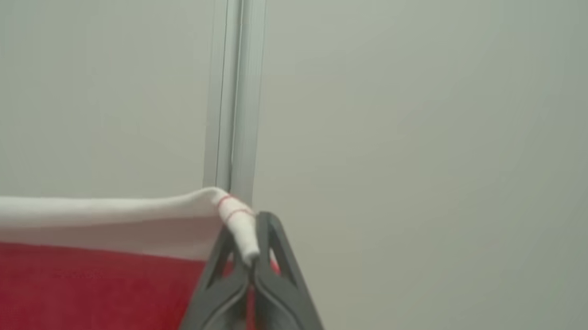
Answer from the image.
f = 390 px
**distance camera point 325,29**
~0.535 meters.

**distance from point 325,29 to point 449,102?**
~0.180 meters.

**Pick the farther one: point 87,129 or point 568,322.**
Point 87,129.

